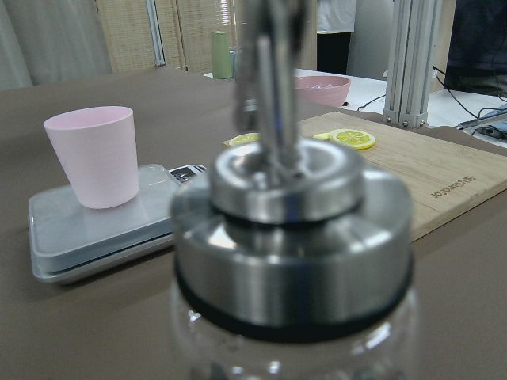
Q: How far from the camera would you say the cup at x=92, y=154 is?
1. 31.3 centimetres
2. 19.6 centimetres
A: 1. 31.3 centimetres
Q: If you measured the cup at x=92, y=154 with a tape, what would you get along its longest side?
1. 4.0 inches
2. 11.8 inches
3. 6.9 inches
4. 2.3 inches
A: 1. 4.0 inches
